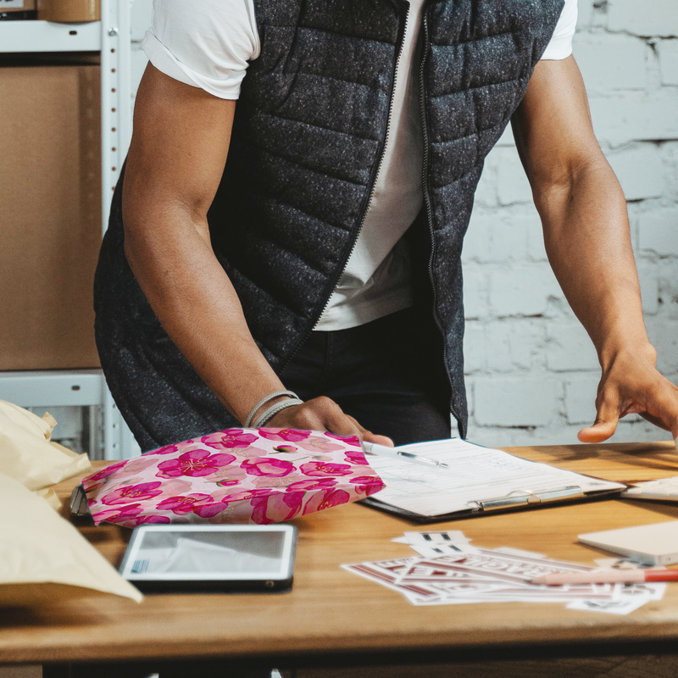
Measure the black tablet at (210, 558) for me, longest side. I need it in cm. 16.6
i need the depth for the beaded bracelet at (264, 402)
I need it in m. 1.565
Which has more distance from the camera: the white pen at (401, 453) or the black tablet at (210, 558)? white pen
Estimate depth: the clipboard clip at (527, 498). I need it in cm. 136.9
